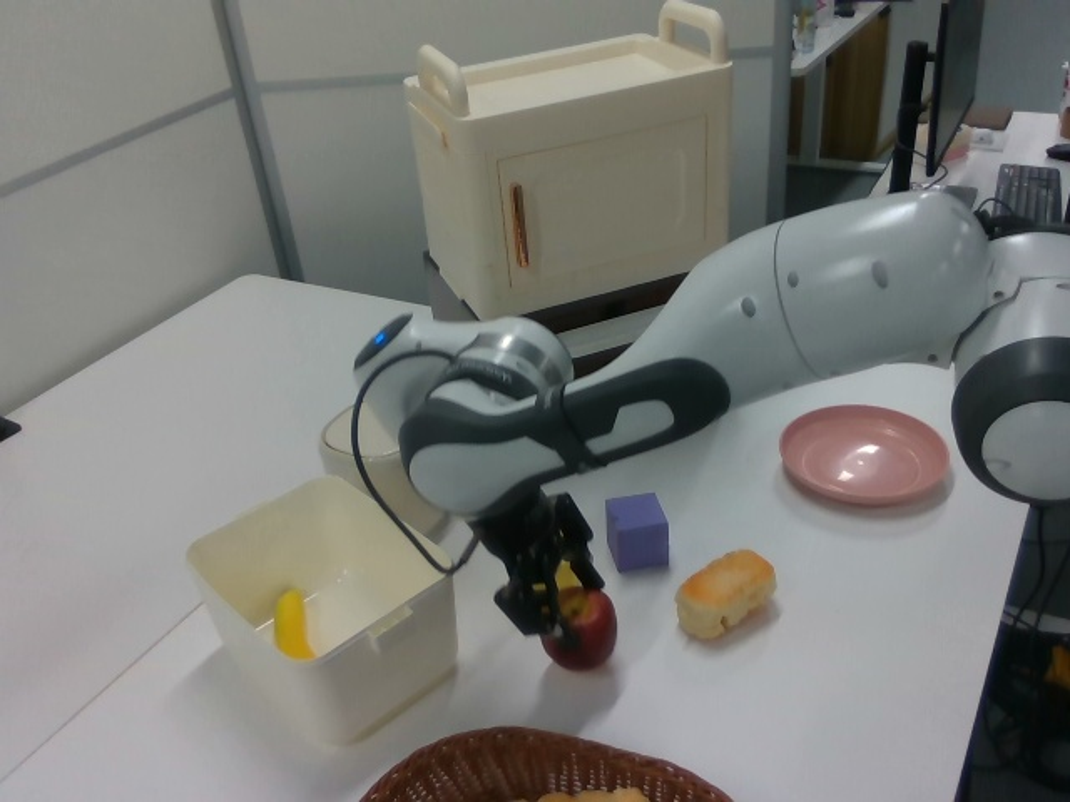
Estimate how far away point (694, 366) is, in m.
0.647
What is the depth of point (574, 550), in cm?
97.1
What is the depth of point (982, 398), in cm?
56.9
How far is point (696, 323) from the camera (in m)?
0.655
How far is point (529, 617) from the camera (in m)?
0.908
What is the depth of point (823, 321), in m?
0.621
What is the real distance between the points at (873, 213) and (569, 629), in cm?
49.8
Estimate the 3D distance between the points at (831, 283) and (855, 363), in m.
0.059
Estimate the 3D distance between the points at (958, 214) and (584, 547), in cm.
50.8
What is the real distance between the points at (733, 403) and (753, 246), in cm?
10.2
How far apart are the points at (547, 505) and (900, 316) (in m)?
0.403
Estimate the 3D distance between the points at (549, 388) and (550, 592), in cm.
23.5
